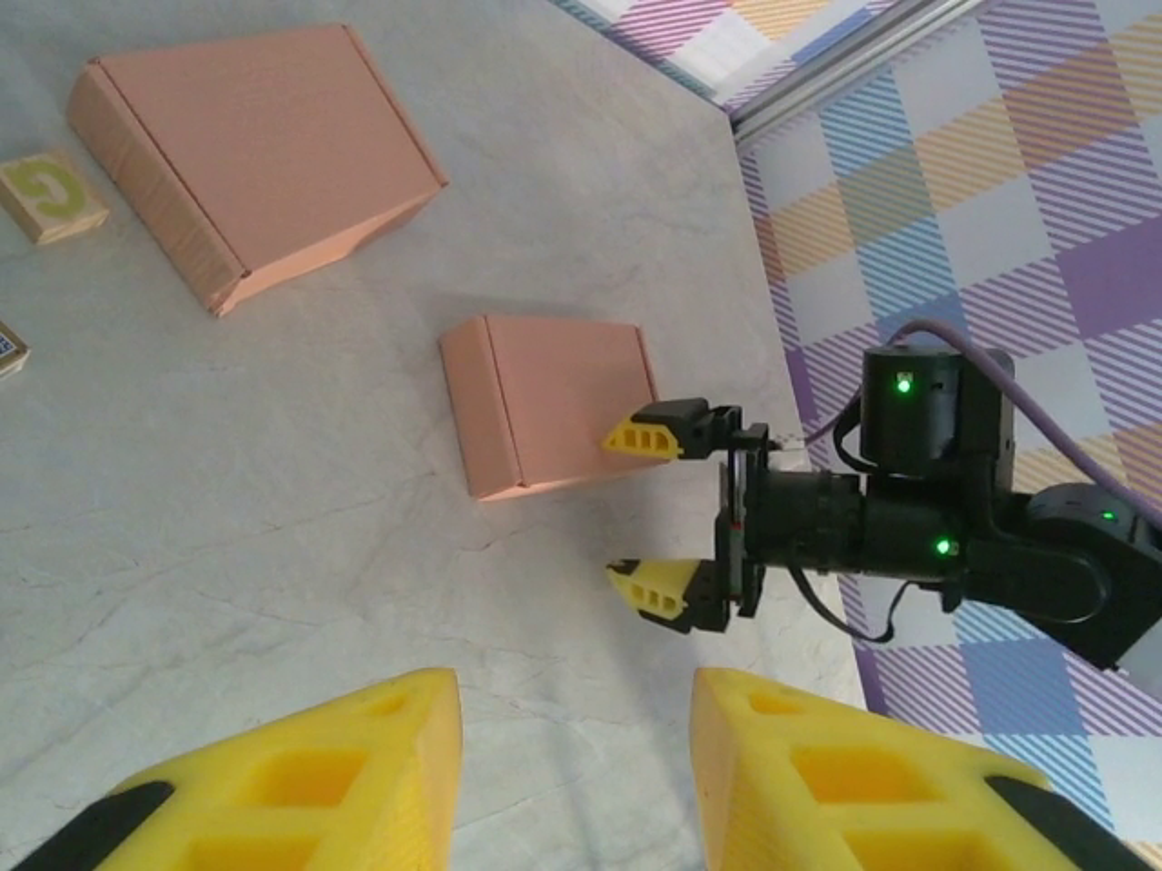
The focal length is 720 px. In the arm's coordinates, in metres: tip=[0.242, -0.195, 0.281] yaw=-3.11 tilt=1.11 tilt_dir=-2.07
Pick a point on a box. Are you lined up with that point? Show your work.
Box: at (264, 153)
Going straight down, the gripper lands at: (63, 744)
Error right in the picture ≈ 0.005 m
Error up in the picture ≈ 0.256 m
Picture right, in the arm's axes = (cos(yaw), sin(yaw)) = (cos(-3.11), sin(-3.11)) = (-1.000, -0.032)
Picture up, in the arm's axes = (-sin(yaw), cos(yaw)) = (0.032, -1.000)
Move = error right × picture right + error up × picture up = 0.005 × (-1.000, -0.032) + 0.256 × (0.032, -1.000) = (0.003, -0.256) m
New position = tip + move = (0.242, -0.195) + (0.003, -0.256) = (0.245, -0.451) m
Distance to move = √(0.003² + (-0.256)²) = 0.256 m
Lined up (within 0.02 m)? 0.256 ≥ 0.02, so no
